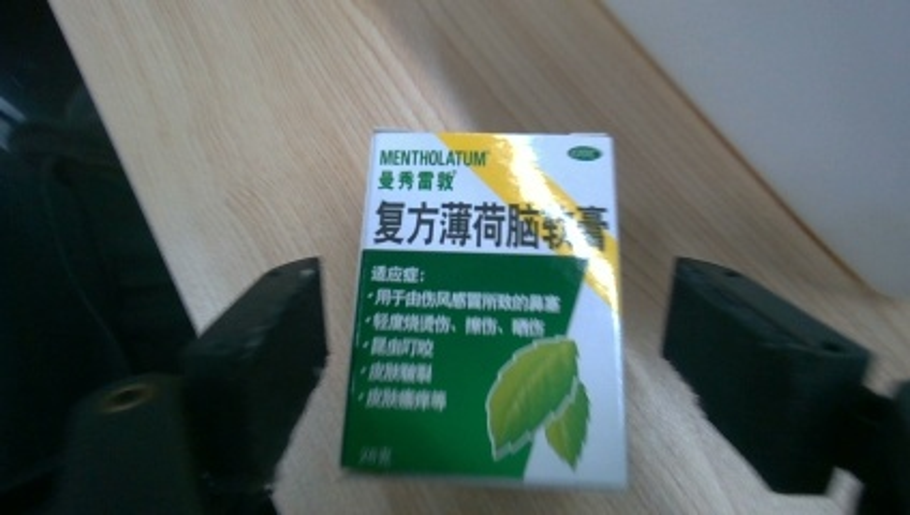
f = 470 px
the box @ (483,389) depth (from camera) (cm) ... 8
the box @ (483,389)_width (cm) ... 4
